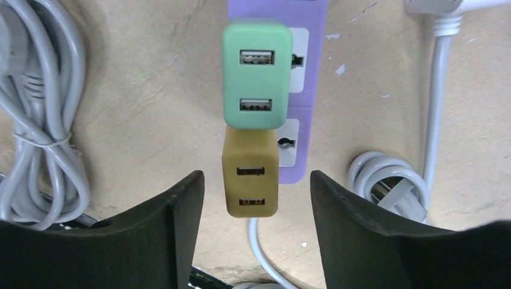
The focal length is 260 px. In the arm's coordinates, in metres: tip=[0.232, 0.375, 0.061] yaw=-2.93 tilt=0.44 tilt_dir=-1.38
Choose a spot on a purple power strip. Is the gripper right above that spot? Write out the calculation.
Purple power strip: pixel (299, 13)
Going straight down, the gripper lands at: (257, 175)
Offset right in the picture ≈ 0.021 m
Offset up in the picture ≈ 0.082 m
Picture right, in the arm's axes = (cos(yaw), sin(yaw)) = (cos(-2.93), sin(-2.93)) = (-0.978, -0.210)
Picture up, in the arm's axes = (-sin(yaw), cos(yaw)) = (0.210, -0.978)
Move = offset right * picture right + offset up * picture up = 0.021 * (-0.978, -0.210) + 0.082 * (0.210, -0.978) = (-0.003, -0.085) m
Target = tip + move = (0.232, 0.375) + (-0.003, -0.085) = (0.229, 0.290) m
Distance to move = sqrt((-0.003)^2 + (-0.085)^2) = 0.085 m
Lined up (within 0.02 m)? 0.085 >= 0.02, so no
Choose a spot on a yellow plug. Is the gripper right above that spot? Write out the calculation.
Yellow plug: pixel (250, 150)
Going straight down, the gripper lands at: (257, 175)
Offset right in the picture ≈ -0.003 m
Offset up in the picture ≈ 0.029 m
Picture right, in the arm's axes = (cos(yaw), sin(yaw)) = (cos(-2.93), sin(-2.93)) = (-0.978, -0.210)
Picture up, in the arm's axes = (-sin(yaw), cos(yaw)) = (0.210, -0.978)
Move = offset right * picture right + offset up * picture up = -0.003 * (-0.978, -0.210) + 0.029 * (0.210, -0.978) = (0.009, -0.028) m
Target = tip + move = (0.232, 0.375) + (0.009, -0.028) = (0.241, 0.347) m
Distance to move = sqrt(0.009^2 + (-0.028)^2) = 0.029 m
Lined up (within 0.02 m)? 0.029 >= 0.02, so no
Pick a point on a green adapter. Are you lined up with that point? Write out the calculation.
Green adapter: pixel (258, 40)
Going straight down, the gripper lands at: (257, 175)
Offset right in the picture ≈ 0.000 m
Offset up in the picture ≈ 0.073 m
Picture right, in the arm's axes = (cos(yaw), sin(yaw)) = (cos(-2.93), sin(-2.93)) = (-0.978, -0.210)
Picture up, in the arm's axes = (-sin(yaw), cos(yaw)) = (0.210, -0.978)
Move = offset right * picture right + offset up * picture up = 0.000 * (-0.978, -0.210) + 0.073 * (0.210, -0.978) = (0.015, -0.071) m
Target = tip + move = (0.232, 0.375) + (0.015, -0.071) = (0.247, 0.304) m
Distance to move = sqrt(0.015^2 + (-0.071)^2) = 0.073 m
Lined up (within 0.02 m)? 0.073 >= 0.02, so no
